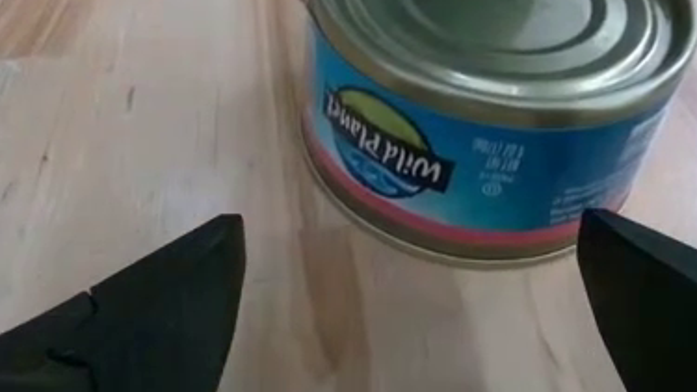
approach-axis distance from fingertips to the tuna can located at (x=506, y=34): 1.6 cm
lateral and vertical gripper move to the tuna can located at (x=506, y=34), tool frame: 1.5 cm right, then 3.5 cm up
